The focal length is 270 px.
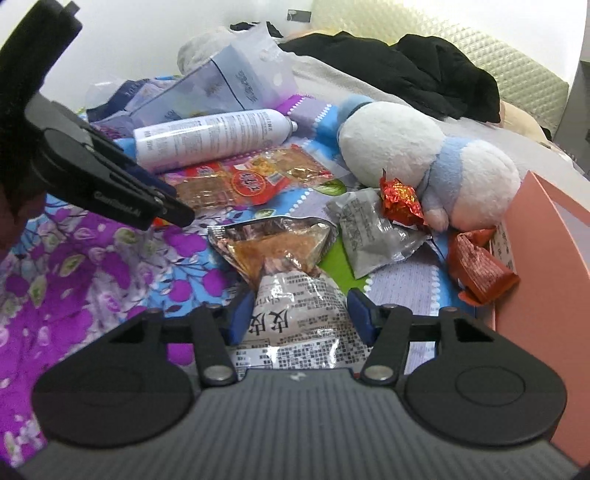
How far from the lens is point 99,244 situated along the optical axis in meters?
0.180

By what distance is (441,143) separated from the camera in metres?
0.263

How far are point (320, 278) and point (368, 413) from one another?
0.100 metres

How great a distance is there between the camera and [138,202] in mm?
131

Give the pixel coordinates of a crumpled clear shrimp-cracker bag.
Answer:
(295, 288)

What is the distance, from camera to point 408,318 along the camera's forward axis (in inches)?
3.31

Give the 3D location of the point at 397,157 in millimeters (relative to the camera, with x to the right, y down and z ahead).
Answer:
(102, -75, 263)

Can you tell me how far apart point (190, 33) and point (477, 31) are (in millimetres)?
1707

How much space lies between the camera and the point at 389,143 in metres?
0.266

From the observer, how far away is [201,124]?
29.8 cm

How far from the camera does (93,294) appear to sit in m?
0.135

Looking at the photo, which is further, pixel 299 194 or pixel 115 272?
pixel 299 194

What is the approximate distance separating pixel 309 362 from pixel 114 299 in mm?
132

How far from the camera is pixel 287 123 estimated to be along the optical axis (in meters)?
0.368

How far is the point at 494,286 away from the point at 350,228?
5.28 inches

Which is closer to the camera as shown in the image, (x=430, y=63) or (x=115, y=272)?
(x=115, y=272)

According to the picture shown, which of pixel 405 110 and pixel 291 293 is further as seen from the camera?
pixel 405 110

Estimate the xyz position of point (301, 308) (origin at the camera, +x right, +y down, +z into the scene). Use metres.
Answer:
(0.001, 0.037, 0.126)
